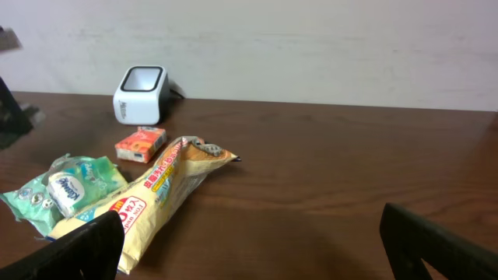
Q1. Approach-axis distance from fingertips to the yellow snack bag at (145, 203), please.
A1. around 11.4 centimeters

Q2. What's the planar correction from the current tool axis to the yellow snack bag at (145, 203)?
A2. 9.4 centimeters left and 8.0 centimeters down

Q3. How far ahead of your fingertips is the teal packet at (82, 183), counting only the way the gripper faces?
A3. around 16.5 centimeters

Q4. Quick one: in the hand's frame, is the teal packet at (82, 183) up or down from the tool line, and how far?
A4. 9.4 centimeters down

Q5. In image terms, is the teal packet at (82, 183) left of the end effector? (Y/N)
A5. Y

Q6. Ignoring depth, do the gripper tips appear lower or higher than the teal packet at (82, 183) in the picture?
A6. lower

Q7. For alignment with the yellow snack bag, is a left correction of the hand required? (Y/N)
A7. Y

